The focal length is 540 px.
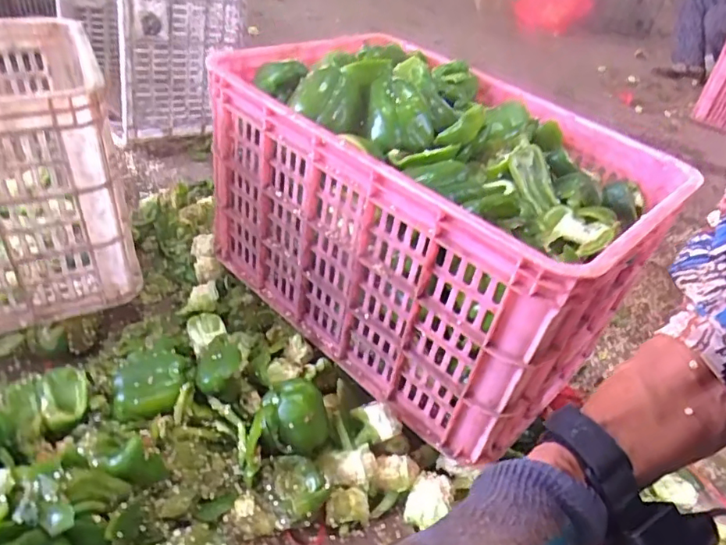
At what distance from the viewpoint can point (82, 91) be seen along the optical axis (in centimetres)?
55.0

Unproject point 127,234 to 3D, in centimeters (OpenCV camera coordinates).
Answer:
(-30.5, -4.9, 69.8)

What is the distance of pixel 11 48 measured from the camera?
808 mm

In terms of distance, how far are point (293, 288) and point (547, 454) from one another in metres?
0.461

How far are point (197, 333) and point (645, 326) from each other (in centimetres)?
73.8

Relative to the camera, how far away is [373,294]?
60.1 centimetres

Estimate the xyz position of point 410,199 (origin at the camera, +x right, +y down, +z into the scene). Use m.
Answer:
(0.044, -0.068, 0.505)

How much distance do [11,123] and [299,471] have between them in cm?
45.5

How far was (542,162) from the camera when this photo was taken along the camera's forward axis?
57.5 centimetres

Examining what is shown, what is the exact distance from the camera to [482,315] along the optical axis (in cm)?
50.6

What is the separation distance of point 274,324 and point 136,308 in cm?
21.6

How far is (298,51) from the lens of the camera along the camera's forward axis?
74.0 centimetres

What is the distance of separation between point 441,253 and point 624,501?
0.272 metres

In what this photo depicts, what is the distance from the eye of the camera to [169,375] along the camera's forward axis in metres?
0.612

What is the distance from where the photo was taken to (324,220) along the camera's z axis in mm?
610

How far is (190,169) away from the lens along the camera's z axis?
1.175 meters

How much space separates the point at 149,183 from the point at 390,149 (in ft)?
2.256

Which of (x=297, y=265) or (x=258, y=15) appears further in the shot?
(x=258, y=15)

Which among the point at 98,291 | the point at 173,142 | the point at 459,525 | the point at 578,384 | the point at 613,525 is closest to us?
the point at 459,525

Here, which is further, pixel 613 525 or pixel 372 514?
pixel 372 514

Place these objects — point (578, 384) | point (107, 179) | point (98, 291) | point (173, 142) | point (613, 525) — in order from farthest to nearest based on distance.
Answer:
1. point (173, 142)
2. point (578, 384)
3. point (98, 291)
4. point (107, 179)
5. point (613, 525)

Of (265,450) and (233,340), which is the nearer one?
(265,450)

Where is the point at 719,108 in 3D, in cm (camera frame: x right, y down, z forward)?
(124.5, -57.2, 189.0)
